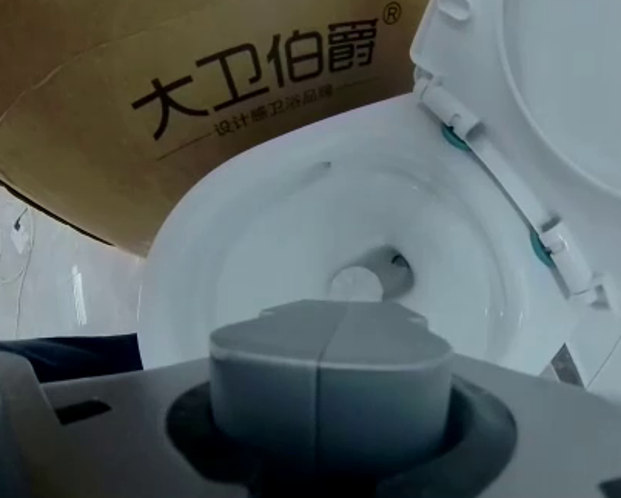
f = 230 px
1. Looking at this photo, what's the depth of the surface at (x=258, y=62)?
Looks like 236 millimeters.
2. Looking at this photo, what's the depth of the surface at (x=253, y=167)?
Looks like 236 millimeters.
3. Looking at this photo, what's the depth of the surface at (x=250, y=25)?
Looks like 191 millimeters.
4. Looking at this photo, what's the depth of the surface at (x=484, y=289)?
Looks like 231 millimeters.
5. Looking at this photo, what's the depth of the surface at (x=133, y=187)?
Looks like 313 millimeters.
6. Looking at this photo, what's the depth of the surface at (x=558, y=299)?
Looks like 159 millimeters.
